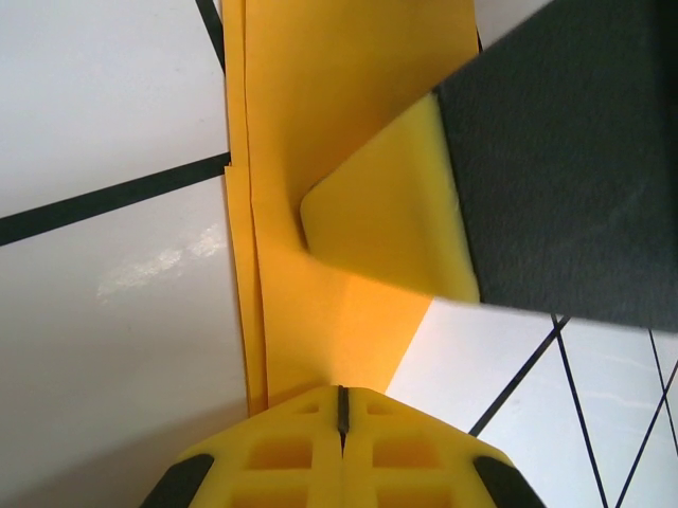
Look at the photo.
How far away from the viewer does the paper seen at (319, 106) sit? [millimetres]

103 millimetres

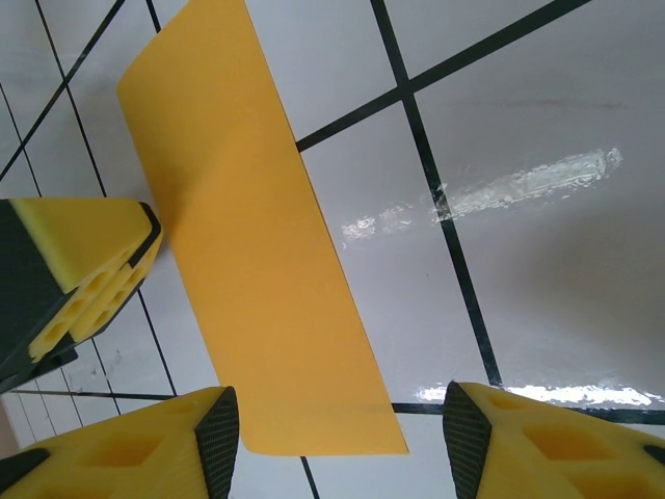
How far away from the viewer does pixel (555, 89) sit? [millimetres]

97 millimetres

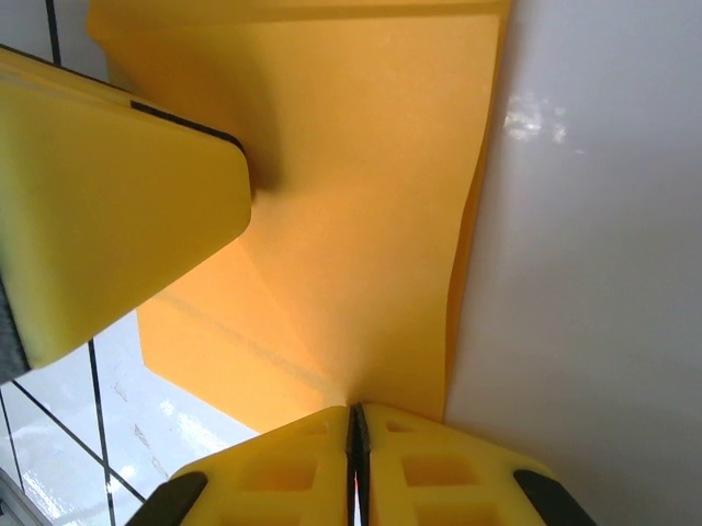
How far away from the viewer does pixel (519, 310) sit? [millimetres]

68 millimetres

